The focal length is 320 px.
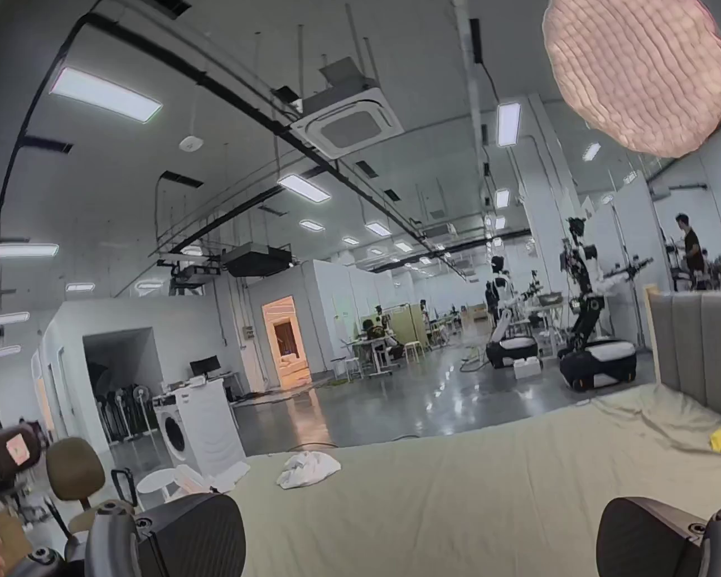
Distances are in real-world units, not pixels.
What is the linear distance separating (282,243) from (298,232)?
1.692 feet

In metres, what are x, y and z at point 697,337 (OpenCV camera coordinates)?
(0.940, 0.089, 0.532)

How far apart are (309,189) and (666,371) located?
201.73 inches

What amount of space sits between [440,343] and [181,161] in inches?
280.04

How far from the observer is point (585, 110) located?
41.06 inches

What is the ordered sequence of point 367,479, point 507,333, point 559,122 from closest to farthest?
point 367,479, point 507,333, point 559,122

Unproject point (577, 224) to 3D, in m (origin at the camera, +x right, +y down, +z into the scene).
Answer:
(1.862, -0.644, 2.330)

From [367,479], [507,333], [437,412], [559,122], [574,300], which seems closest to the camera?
[367,479]

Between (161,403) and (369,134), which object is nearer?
(161,403)

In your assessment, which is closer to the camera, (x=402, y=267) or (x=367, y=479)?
(x=367, y=479)

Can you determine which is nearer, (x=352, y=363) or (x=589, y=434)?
(x=589, y=434)

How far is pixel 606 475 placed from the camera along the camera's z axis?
1.532 feet

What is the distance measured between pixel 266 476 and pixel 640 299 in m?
3.63

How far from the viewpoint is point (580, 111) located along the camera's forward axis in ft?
3.50

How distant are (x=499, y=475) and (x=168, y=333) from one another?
8.07 m

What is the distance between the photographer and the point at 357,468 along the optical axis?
996 millimetres

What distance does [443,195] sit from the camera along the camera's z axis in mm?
8390

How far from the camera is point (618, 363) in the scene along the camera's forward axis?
6.360ft

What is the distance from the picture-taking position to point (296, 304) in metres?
8.07

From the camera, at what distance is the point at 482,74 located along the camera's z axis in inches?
188.99

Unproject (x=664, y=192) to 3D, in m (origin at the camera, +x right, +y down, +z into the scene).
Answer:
(8.347, -3.324, 5.979)

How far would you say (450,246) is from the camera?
8080mm

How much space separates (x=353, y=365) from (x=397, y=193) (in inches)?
192.00
